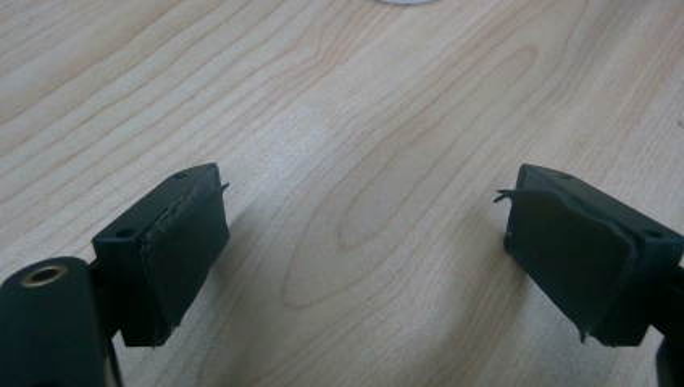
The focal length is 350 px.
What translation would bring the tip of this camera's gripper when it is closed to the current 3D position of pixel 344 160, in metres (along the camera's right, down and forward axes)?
(-0.004, -0.006, 0.003)

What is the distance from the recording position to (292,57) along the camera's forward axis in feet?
0.42

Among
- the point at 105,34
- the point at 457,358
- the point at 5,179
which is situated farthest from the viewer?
the point at 105,34

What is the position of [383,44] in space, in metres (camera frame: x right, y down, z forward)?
(0.015, -0.056, 0.130)

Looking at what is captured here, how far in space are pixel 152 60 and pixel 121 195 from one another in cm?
5.4

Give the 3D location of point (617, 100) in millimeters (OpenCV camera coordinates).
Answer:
(95, -32, 120)

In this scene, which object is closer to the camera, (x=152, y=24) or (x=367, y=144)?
(x=367, y=144)

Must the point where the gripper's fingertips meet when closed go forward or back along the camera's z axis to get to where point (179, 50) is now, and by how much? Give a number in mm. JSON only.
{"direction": "forward", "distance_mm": 22}

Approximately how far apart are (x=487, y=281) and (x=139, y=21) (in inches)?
6.10

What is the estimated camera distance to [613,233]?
61 millimetres

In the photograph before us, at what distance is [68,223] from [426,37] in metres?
0.14

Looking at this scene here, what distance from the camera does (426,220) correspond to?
10.2 centimetres

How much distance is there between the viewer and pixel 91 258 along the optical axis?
0.323 feet

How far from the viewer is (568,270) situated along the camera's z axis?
0.07 m

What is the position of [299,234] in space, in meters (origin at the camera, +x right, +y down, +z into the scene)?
(-0.012, 0.012, 0.101)

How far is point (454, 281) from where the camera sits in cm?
9.5

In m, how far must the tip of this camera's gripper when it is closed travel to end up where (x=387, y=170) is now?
0.01

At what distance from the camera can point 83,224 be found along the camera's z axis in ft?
0.34

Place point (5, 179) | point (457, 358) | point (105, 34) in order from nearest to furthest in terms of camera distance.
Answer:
point (457, 358) → point (5, 179) → point (105, 34)

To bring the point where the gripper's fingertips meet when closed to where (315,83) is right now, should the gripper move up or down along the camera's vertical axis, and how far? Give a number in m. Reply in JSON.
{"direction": "up", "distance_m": 0.034}

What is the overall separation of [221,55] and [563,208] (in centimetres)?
11.9

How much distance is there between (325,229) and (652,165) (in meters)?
0.10

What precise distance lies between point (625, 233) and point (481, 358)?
46 mm

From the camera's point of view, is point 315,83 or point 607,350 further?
point 315,83

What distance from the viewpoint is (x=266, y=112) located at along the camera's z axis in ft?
0.39

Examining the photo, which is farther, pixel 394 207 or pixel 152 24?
pixel 152 24

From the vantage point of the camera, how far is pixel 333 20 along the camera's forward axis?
136mm
